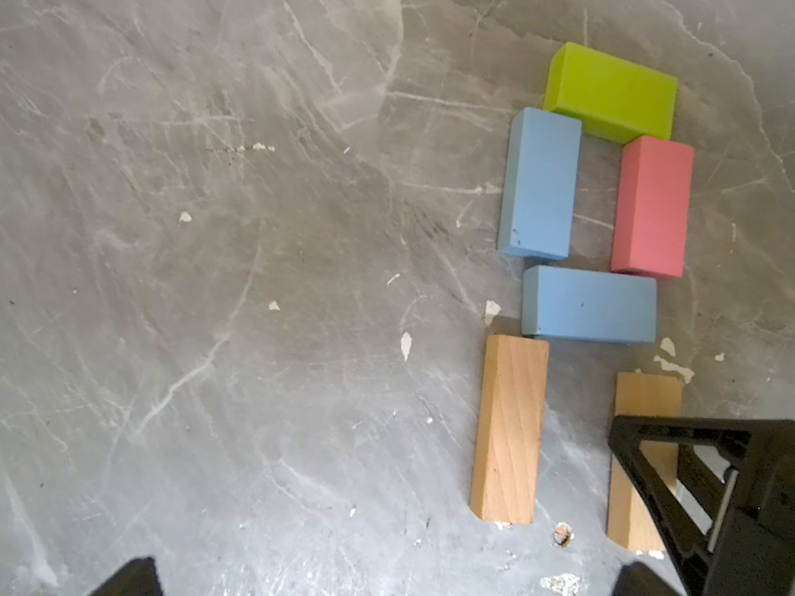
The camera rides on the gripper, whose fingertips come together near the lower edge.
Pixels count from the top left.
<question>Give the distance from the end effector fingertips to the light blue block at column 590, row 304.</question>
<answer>Around 16.3 cm</answer>
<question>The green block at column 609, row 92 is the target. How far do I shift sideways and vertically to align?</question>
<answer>Right 10.8 cm; up 8.0 cm</answer>
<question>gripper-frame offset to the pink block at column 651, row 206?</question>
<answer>Right 12.9 cm; up 3.5 cm; forward 15.7 cm</answer>
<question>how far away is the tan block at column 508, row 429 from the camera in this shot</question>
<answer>Around 20.3 cm</answer>
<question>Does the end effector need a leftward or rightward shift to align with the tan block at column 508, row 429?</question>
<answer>Right</answer>
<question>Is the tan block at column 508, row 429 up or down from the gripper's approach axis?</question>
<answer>Down</answer>
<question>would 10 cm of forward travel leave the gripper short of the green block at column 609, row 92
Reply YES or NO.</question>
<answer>YES</answer>
